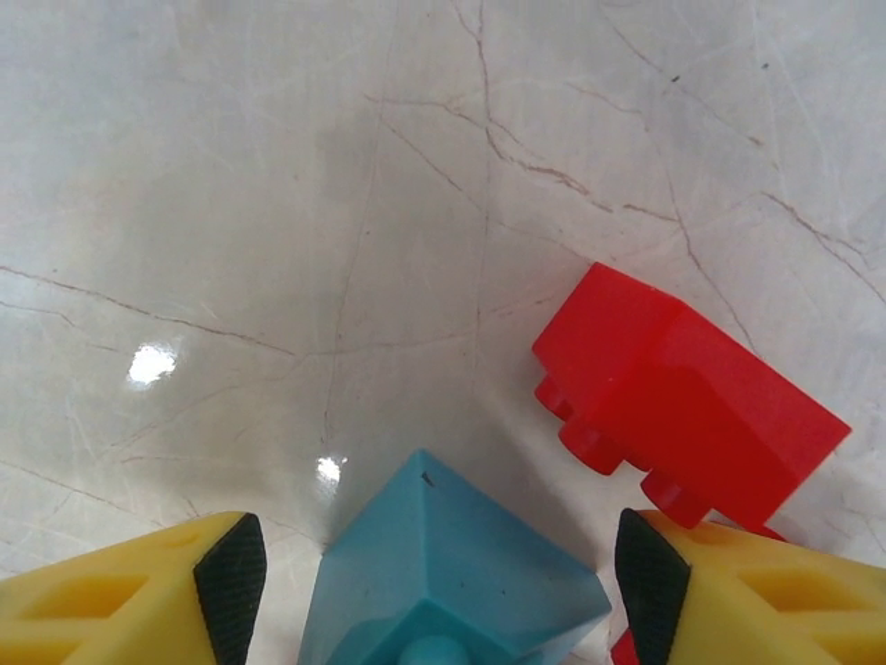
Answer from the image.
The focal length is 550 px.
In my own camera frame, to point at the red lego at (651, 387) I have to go up.
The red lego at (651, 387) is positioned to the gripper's right.
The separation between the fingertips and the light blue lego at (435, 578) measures 25 millimetres.
